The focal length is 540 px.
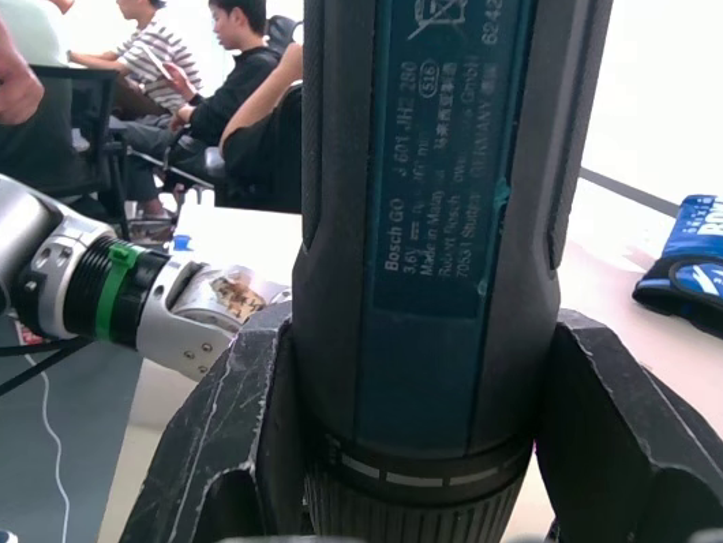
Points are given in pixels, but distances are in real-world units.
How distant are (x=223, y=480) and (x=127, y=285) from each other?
0.251 meters

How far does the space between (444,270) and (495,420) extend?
0.024 metres

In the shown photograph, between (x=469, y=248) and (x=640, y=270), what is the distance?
74.1cm

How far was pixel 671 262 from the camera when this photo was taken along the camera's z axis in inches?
23.96

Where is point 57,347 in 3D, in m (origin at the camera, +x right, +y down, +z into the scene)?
(-0.189, 0.047, 0.339)

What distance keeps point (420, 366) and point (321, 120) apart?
0.105 feet

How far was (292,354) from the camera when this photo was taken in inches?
3.09

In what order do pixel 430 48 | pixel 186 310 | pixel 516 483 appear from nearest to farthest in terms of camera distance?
pixel 430 48, pixel 516 483, pixel 186 310

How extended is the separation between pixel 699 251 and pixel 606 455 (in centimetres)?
66.9

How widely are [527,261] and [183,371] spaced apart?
0.262 meters

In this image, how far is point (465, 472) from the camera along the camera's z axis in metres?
0.074

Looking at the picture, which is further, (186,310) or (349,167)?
(186,310)

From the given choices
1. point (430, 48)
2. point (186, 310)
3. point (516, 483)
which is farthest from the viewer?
point (186, 310)

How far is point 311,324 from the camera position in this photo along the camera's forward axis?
0.071 metres

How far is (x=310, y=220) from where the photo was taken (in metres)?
0.067

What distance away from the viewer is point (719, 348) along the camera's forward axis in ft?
1.723

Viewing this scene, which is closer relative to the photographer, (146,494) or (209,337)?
(146,494)

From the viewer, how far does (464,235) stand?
0.061 m

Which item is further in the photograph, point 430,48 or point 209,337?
point 209,337

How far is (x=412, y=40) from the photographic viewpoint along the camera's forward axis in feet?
0.183

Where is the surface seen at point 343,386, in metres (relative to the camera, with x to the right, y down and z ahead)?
(-0.002, 0.015, 0.072)

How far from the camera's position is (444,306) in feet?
0.209

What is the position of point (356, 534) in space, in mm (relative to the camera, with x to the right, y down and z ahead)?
(-1, 40, 82)
